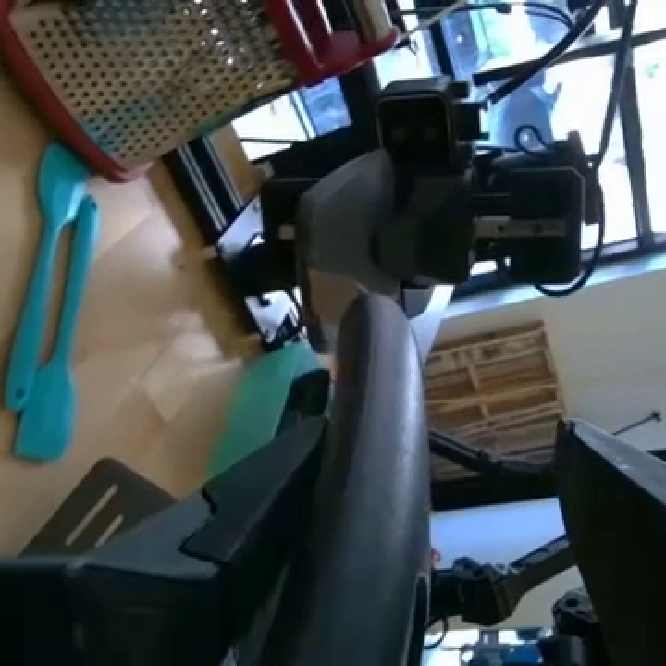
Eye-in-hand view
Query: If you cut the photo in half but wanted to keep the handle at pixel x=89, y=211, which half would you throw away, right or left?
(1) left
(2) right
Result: 2
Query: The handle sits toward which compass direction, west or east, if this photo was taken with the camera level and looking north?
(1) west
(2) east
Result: 1
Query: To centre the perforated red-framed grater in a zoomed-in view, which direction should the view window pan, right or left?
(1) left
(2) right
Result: 1
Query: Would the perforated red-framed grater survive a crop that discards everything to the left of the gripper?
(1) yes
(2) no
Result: 2
